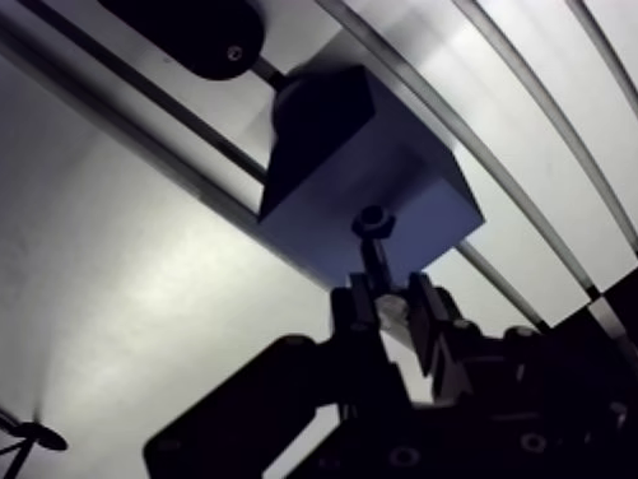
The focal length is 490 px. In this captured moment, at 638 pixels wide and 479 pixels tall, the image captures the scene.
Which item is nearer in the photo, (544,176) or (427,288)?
(427,288)

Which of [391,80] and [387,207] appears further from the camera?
[391,80]

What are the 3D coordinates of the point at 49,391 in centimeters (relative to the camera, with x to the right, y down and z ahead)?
(-26.3, 14.9, 40.8)

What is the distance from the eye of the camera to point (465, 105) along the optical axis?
0.26 m

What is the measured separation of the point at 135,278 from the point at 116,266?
0.01 m

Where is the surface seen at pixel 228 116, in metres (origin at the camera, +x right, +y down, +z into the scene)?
(-0.050, -0.068, 0.261)

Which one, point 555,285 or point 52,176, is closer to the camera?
point 52,176

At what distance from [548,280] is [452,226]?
16.1cm

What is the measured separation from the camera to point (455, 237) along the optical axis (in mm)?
222

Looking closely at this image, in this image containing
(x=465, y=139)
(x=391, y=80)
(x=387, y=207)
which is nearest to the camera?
(x=387, y=207)

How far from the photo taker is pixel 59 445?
0.47 metres

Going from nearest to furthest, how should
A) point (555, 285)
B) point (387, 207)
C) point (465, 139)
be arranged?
1. point (387, 207)
2. point (465, 139)
3. point (555, 285)

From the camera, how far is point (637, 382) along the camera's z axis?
74.13 inches

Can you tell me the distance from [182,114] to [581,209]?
261 millimetres

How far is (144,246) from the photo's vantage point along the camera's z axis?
30.0 centimetres

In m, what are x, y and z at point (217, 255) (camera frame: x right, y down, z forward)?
(-0.064, 0.010, 0.305)

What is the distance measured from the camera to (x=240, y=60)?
0.765 ft

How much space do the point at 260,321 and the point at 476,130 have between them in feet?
0.64

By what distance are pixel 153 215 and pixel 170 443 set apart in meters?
0.22

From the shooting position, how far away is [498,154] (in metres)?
0.27

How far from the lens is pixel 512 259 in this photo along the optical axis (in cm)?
32.0

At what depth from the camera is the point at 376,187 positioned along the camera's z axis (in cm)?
20.9

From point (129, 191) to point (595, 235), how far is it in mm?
312
